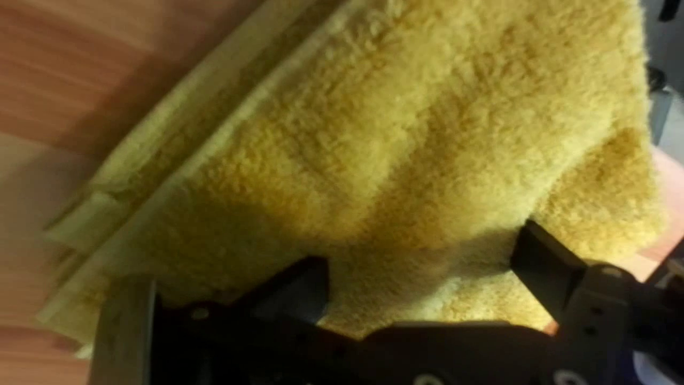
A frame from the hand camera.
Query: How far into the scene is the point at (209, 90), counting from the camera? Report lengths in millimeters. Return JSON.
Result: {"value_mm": 98}
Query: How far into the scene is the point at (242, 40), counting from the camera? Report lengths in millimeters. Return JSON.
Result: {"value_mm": 95}
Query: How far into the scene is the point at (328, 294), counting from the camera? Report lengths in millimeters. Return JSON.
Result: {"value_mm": 133}
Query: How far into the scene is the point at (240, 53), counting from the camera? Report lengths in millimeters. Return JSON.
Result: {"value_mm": 96}
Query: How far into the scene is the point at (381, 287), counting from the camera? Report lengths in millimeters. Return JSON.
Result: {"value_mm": 133}
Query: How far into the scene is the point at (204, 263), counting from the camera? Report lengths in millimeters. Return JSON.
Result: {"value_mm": 116}
